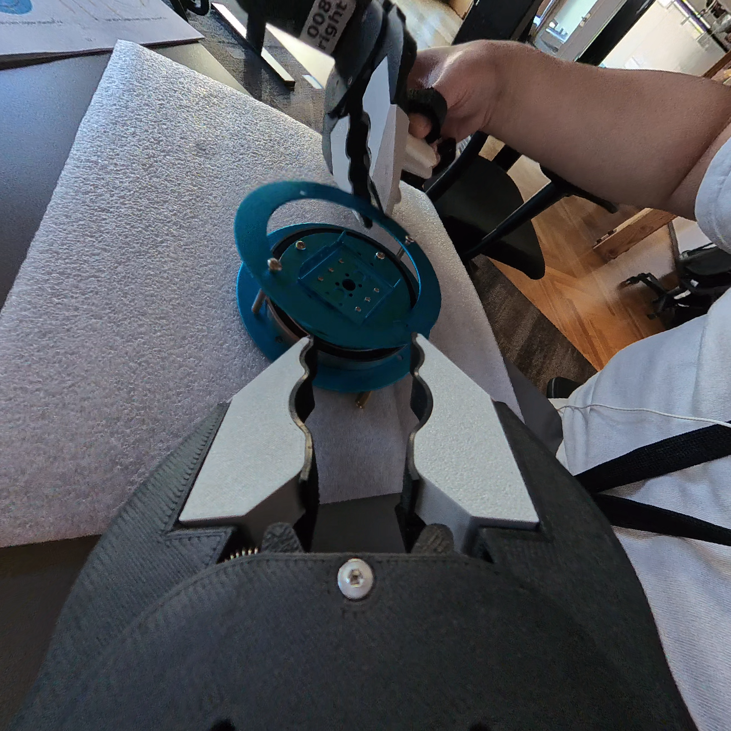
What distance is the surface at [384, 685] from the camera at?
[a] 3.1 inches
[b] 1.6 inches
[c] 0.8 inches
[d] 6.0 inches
b
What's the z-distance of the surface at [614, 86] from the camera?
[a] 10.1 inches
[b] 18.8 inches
a
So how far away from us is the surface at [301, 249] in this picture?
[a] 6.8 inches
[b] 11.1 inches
a
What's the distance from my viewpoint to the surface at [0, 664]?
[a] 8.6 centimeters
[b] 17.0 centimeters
a
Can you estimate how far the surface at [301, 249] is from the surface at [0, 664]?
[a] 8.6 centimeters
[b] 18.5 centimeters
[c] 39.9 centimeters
b
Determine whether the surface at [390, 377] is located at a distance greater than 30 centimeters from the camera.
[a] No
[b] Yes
a
